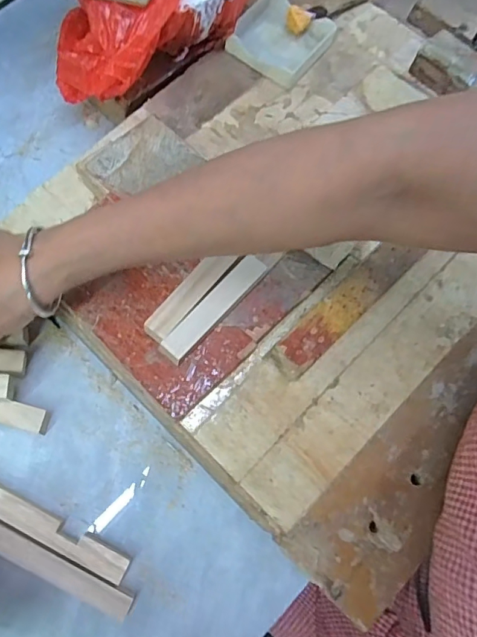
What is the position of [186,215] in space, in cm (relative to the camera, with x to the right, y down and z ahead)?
(-3.1, -5.6, 26.3)

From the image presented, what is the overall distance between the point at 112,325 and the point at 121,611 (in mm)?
201

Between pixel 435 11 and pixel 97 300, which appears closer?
pixel 97 300

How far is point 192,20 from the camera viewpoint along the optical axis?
38.7cm

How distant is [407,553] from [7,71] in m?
0.56

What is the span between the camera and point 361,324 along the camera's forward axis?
382 mm

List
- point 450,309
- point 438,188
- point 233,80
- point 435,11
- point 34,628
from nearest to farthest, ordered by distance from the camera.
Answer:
point 438,188, point 34,628, point 450,309, point 233,80, point 435,11

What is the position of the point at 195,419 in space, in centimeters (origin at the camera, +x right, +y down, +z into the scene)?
(-3.3, 7.5, 33.3)

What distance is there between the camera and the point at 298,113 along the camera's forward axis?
0.44m

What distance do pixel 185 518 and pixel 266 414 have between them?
104 mm

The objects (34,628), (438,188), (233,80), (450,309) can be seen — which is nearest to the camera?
(438,188)

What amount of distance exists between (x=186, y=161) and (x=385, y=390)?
236mm

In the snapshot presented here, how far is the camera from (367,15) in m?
0.49

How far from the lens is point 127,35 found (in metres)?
0.36

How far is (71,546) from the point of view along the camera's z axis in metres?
0.31

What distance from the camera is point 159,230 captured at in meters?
0.27

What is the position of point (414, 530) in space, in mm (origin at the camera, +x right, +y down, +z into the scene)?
(125, 157, 357)

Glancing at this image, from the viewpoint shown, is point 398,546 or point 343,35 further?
point 343,35

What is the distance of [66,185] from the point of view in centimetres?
38.1

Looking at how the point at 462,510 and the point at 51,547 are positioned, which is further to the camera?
the point at 51,547

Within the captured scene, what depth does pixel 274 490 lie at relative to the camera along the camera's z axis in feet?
1.07

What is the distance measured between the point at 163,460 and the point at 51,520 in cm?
9.4
